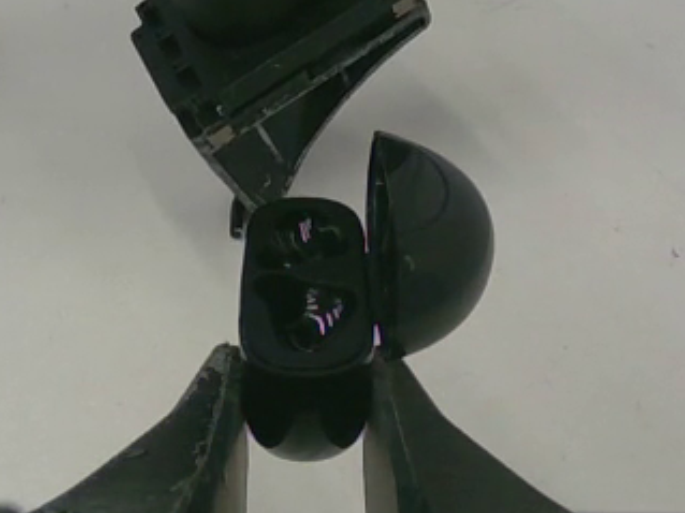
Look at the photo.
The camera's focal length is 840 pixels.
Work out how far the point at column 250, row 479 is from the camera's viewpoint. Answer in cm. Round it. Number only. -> 29
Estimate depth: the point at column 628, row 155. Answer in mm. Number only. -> 435
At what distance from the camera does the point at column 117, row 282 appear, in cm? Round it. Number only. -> 35
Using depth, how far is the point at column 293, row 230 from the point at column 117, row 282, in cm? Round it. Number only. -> 23
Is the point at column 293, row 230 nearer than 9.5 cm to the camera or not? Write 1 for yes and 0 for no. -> 0
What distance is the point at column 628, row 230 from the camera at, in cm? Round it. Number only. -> 40
